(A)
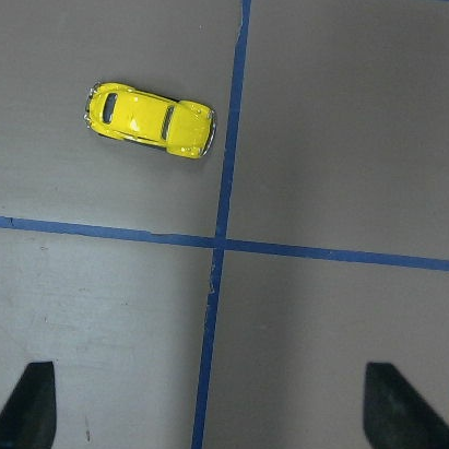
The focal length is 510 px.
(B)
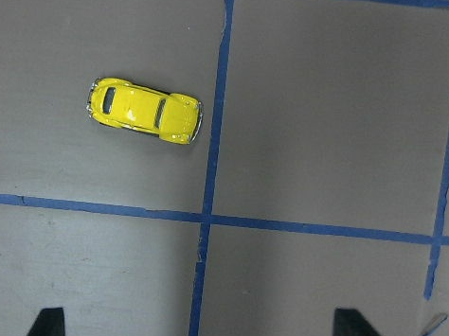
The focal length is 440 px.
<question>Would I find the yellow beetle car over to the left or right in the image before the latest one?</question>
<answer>left</answer>
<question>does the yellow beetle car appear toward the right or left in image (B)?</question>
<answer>left</answer>
